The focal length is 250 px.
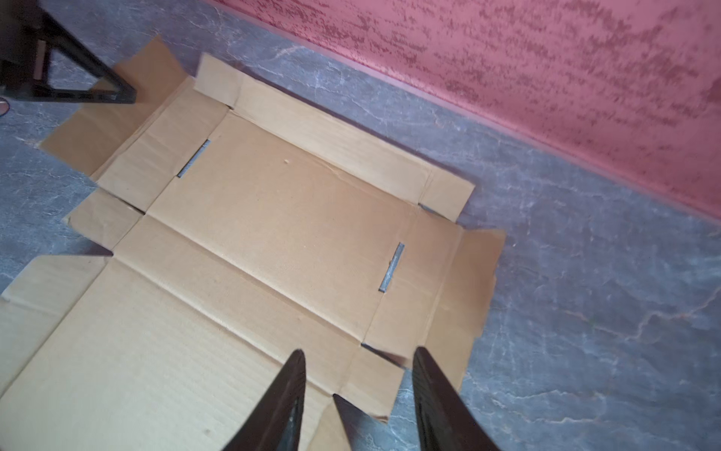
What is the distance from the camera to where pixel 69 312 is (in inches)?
9.96

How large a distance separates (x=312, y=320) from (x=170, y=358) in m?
0.139

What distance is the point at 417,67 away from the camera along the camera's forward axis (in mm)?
366

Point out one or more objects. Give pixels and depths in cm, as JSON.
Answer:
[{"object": "sheet", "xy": [273, 218], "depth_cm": 29.6}]

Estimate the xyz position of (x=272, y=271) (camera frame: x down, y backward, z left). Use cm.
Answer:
(5.4, -27.6, 9.1)

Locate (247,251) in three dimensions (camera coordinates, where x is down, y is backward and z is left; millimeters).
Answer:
(34, -282, 121)

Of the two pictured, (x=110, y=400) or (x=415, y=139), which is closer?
(x=110, y=400)

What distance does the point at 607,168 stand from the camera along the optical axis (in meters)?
0.350

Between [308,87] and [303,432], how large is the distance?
1.253 feet

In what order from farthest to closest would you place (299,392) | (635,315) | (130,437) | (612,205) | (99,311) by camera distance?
(612,205), (635,315), (99,311), (130,437), (299,392)

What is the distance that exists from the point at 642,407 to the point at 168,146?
0.583 meters

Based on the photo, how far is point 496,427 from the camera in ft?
0.790

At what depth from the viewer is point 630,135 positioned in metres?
0.310

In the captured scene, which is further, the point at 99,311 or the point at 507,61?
the point at 507,61

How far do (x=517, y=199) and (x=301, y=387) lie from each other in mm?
332

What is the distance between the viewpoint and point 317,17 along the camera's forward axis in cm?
37.6

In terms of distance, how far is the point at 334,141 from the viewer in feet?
1.093

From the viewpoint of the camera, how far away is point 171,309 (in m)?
0.258
